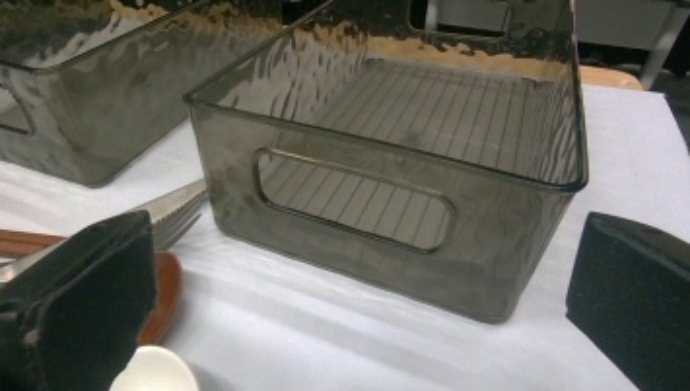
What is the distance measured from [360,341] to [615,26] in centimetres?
172.8

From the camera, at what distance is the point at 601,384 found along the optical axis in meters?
0.164

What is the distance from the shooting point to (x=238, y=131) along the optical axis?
0.561ft

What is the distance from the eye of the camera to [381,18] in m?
0.386

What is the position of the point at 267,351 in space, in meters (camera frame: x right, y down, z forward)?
(-0.032, 0.064, 0.170)

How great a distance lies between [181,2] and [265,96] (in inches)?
11.60

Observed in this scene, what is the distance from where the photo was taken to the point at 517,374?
0.545 ft

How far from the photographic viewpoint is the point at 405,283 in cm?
18.7

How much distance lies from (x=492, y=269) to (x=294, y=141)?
9.0 cm

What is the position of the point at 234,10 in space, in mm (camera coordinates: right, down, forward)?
(-89, -147, 334)

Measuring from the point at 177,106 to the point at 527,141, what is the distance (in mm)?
243

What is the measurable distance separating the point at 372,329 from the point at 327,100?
19.9cm

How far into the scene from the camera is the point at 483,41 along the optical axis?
0.369 metres

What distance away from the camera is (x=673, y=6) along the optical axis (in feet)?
4.445

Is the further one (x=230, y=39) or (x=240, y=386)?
(x=230, y=39)

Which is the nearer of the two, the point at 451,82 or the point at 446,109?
the point at 446,109

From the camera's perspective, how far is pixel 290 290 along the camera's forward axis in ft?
0.637

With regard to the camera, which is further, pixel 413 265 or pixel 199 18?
pixel 199 18

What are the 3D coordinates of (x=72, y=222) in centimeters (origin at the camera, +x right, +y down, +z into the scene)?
(-15.2, 1.5, 22.5)

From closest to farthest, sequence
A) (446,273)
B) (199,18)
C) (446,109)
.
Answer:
(446,273) → (199,18) → (446,109)

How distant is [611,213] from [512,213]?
133mm

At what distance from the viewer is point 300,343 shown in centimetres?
17.3

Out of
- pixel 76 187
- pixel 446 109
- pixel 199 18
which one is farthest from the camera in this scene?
pixel 446 109
